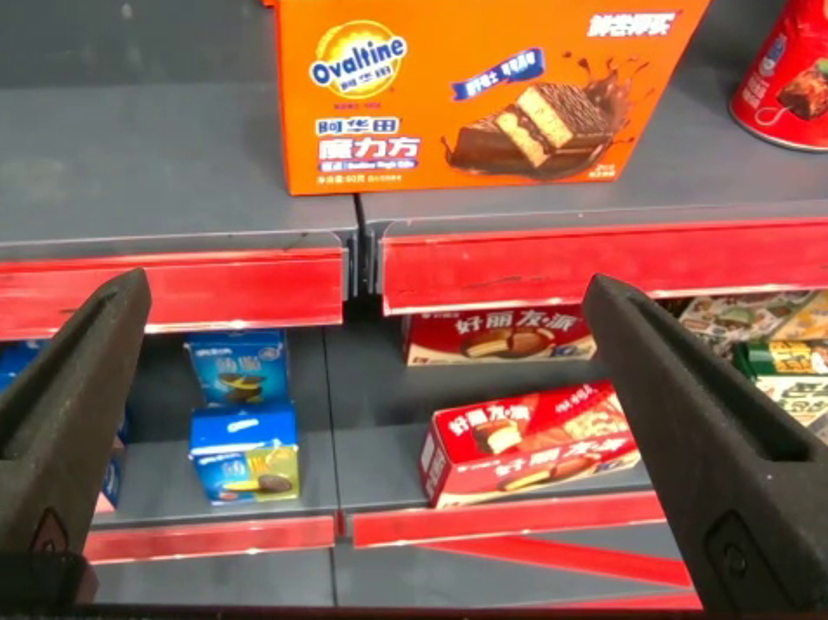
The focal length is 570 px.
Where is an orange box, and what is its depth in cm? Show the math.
Pixel: (490, 91)
Endpoints: (280, 95), (660, 95)
Span in the image = 660 - 280 = 380 px
True span: about 17.5 cm
Distance from the camera = focal length * true span / span in the image = 570 * 17.5 / 380 = 26.2 cm
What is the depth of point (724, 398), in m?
0.091
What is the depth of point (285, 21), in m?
0.232
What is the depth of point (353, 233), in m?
0.304
